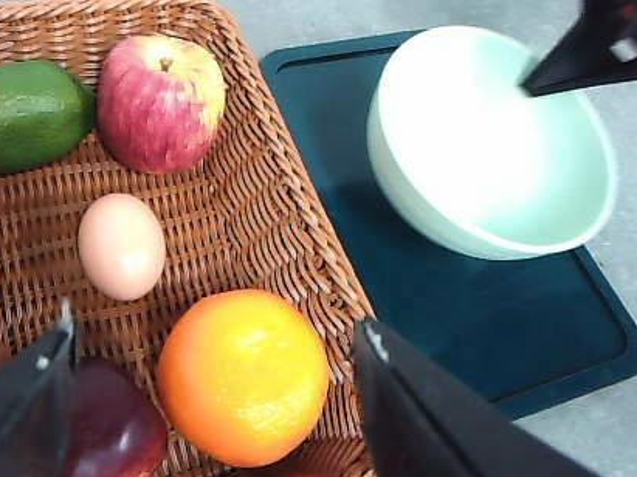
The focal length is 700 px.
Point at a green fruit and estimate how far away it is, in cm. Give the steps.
Position in the image: (11, 118)
Endpoints: (4, 66), (24, 167)
Apparent size = √((24 - 4)² + (167 - 66)²) = 103 px
True size ≈ 5.4 cm
Distance = focal length · true size / apparent size = 700 · 5.4 / 103 = 36.7 cm
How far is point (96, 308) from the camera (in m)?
0.37
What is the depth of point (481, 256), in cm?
38.1
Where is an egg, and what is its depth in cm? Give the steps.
Position in the image: (121, 242)
Endpoints: (121, 194), (121, 299)
Apparent size = 299 - 194 = 105 px
True size ≈ 5.4 cm
Distance = focal length · true size / apparent size = 700 · 5.4 / 105 = 36.0 cm
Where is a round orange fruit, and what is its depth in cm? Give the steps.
Position in the image: (242, 366)
Endpoints: (173, 328), (315, 423)
Apparent size = √((315 - 173)² + (423 - 328)²) = 171 px
True size ≈ 7.4 cm
Distance = focal length · true size / apparent size = 700 · 7.4 / 171 = 30.3 cm
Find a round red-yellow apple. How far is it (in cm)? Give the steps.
Position in the image: (160, 96)
Endpoints: (161, 36), (161, 172)
Apparent size = 172 - 36 = 136 px
True size ≈ 7.5 cm
Distance = focal length · true size / apparent size = 700 · 7.5 / 136 = 38.6 cm
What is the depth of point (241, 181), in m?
0.40
